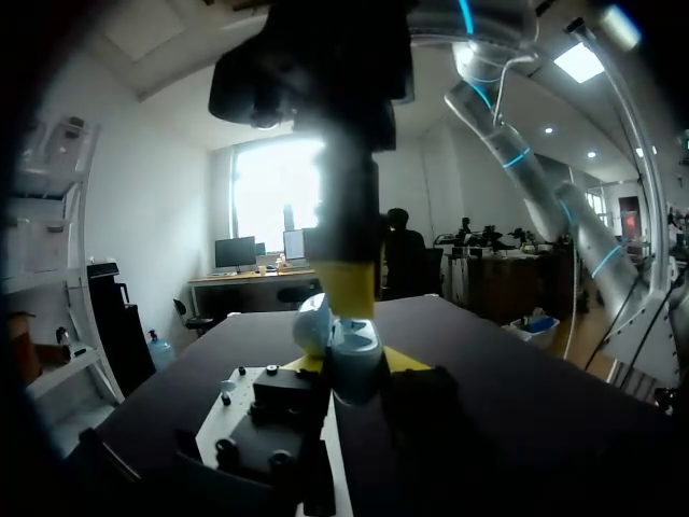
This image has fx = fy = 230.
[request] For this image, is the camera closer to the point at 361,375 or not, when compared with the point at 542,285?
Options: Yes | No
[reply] Yes
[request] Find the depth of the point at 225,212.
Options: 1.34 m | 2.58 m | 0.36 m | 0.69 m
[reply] 2.58 m
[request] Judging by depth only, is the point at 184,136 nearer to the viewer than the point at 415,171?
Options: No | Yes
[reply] Yes
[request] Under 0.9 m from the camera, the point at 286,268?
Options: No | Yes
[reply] No
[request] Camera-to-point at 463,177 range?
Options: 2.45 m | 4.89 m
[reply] 2.45 m
